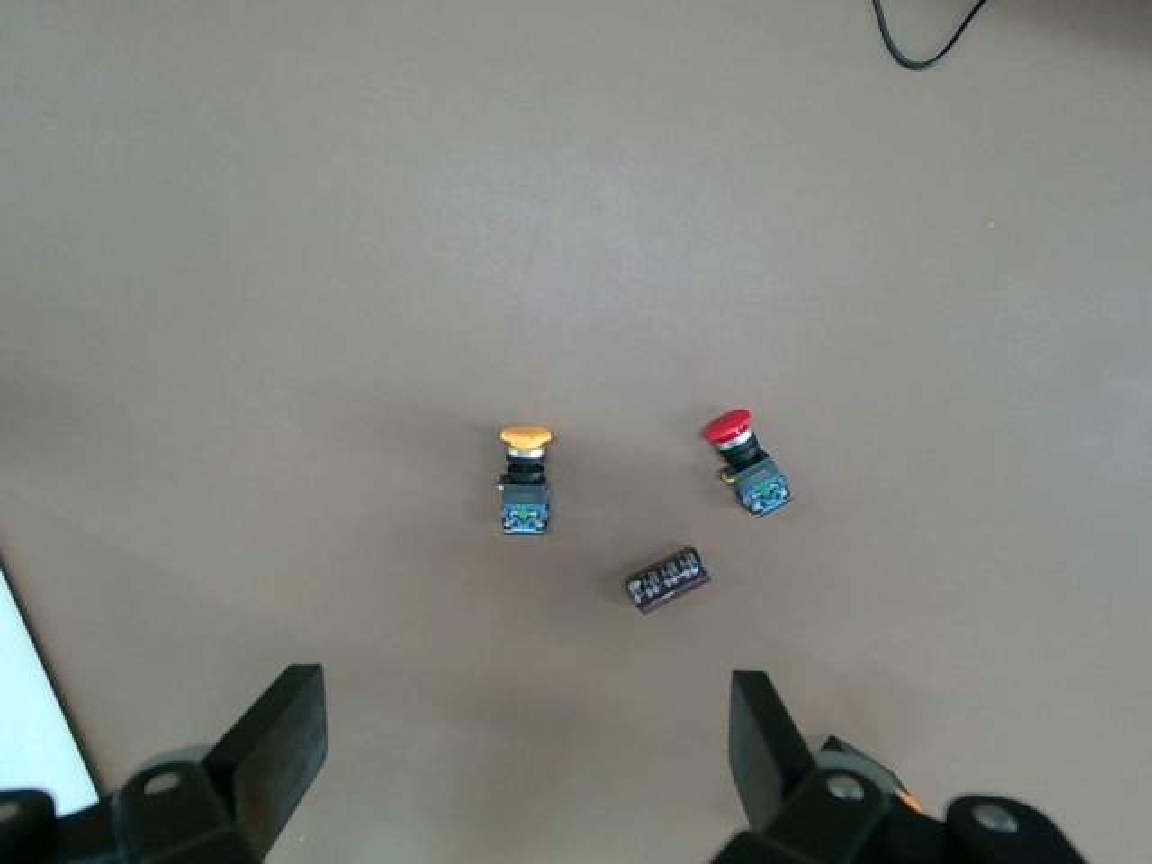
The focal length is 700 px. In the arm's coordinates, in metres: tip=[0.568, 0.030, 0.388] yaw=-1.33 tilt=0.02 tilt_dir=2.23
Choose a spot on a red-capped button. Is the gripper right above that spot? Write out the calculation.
Red-capped button: pixel (729, 423)
Going straight down, the gripper lands at: (569, 450)
Error right in the picture ≈ 0.123 m
Error up in the picture ≈ 0.021 m
Picture right, in the arm's axes = (cos(yaw), sin(yaw)) = (cos(-1.33), sin(-1.33)) = (0.238, -0.971)
Picture up, in the arm's axes = (-sin(yaw), cos(yaw)) = (0.971, 0.238)
Move = error right * picture right + error up * picture up = 0.123 * (0.238, -0.971) + 0.021 * (0.971, 0.238) = (0.050, -0.114) m
Goal = tip + move = (0.568, 0.030) + (0.050, -0.114) = (0.618, -0.084) m
Length of the move = sqrt(0.050^2 + (-0.114)^2) = 0.124 m
Lined up (within 0.02 m)? 0.124 >= 0.02, so no
